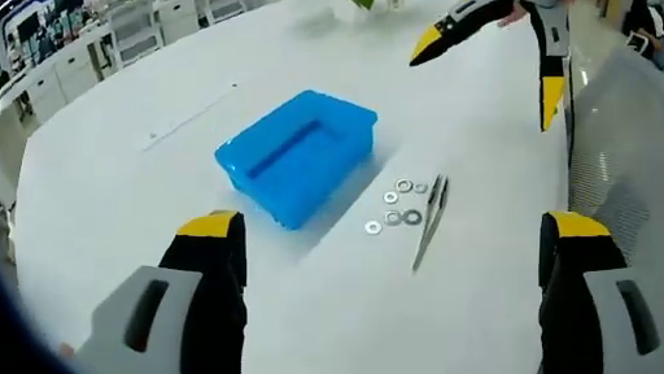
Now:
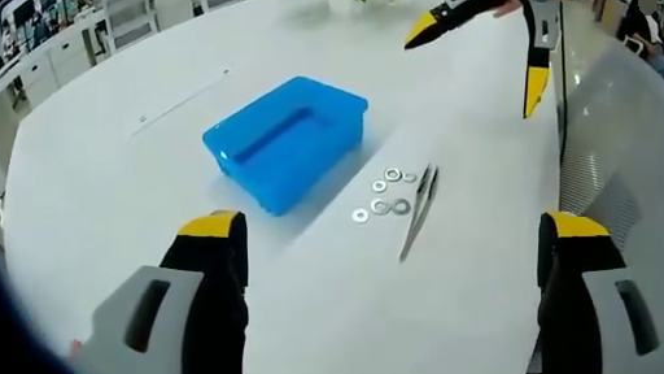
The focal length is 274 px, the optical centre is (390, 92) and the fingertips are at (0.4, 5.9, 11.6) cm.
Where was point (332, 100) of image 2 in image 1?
[342, 113]
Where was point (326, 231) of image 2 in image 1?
[339, 243]
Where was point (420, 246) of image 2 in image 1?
[431, 255]
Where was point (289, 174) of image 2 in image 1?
[302, 188]
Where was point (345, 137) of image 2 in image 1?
[355, 149]
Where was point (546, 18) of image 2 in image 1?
[555, 25]
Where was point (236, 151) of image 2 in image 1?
[248, 166]
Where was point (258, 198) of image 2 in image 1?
[272, 212]
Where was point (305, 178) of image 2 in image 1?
[317, 192]
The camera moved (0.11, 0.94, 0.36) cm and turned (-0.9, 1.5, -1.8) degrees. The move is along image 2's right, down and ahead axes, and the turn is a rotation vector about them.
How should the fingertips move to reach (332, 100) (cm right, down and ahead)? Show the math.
In image 1: (342, 113)
Lens distortion: small
Without the rotation = (342, 113) rotated by (0.9, -1.5, 1.8) degrees = (334, 107)
Disparity in y = 107 - 100 = 7 px, too small to triangulate
Depth by eye ≈ 34.7 cm
Right of the camera ≈ -7.5 cm
Down from the camera ≈ 1.0 cm
From the fingertips = (right, down, depth) - fingertips = (-7.5, 1.0, 34.7) - (0.4, 5.9, 11.6) = (-7.9, -4.9, 23.1) cm
Between the fingers? no
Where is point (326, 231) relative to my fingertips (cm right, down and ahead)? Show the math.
In image 1: (339, 243)
Lens distortion: too large to triangulate
Depth by eye ≈ 22.5 cm
Right of the camera ≈ -6.0 cm
Down from the camera ≈ 12.8 cm
From the fingertips = (right, down, depth) - fingertips = (-6.0, 12.8, 22.5) - (0.4, 5.9, 11.6) = (-6.4, 6.9, 10.9) cm
Between the fingers? no
